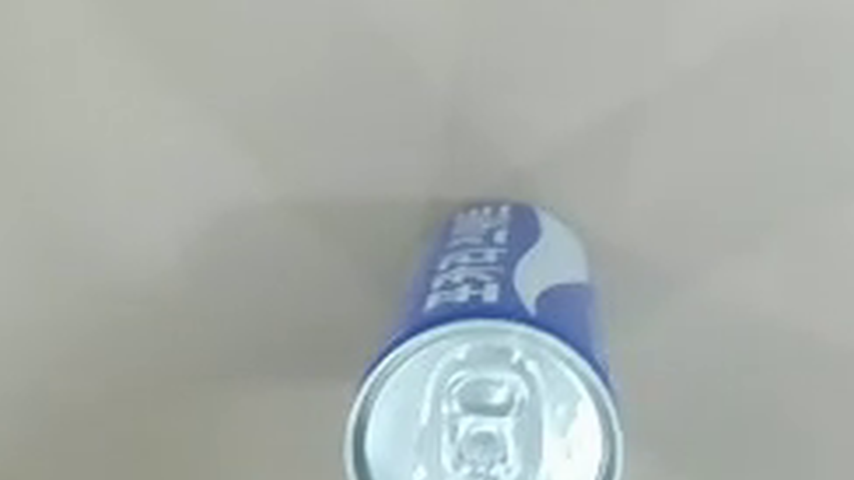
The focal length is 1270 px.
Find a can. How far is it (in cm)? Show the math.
Pixel: (481, 436)
Opposite edges: (390, 341), (622, 457)
Span in pixels = √((622 − 390)² + (457 − 341)²) = 259 px
Actual span ≈ 4.9 cm
Distance = focal length × actual span ÷ span in pixels = 1270 × 4.9 ÷ 259 = 24.0 cm
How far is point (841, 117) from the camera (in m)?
0.324
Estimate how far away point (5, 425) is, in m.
0.393
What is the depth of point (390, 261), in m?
0.357
